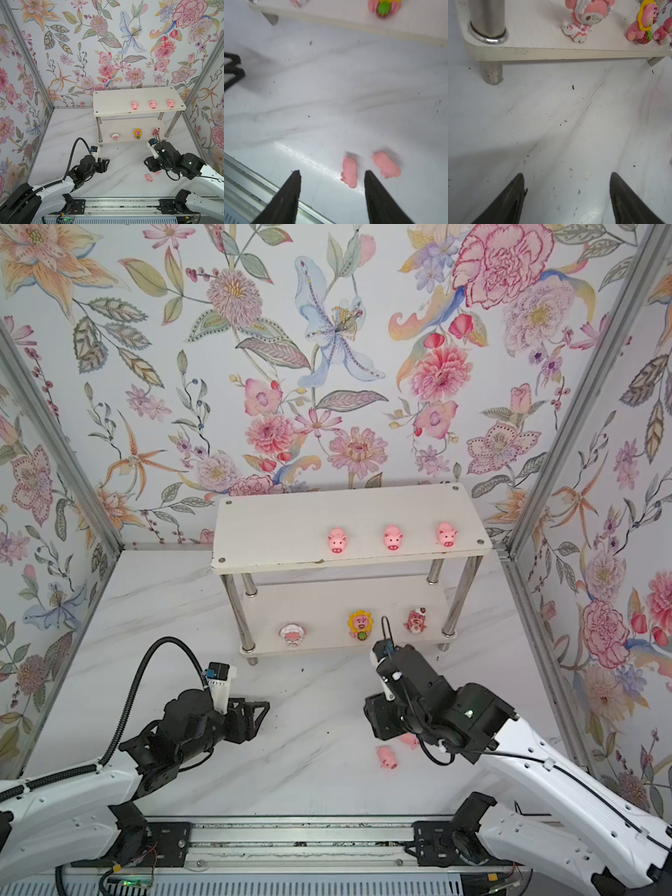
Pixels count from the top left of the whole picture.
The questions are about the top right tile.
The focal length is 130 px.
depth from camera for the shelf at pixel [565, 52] 152mm
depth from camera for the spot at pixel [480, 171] 129mm
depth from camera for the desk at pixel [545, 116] 177mm
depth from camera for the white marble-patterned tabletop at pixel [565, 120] 187mm
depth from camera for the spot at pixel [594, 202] 158mm
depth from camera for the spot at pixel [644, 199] 187mm
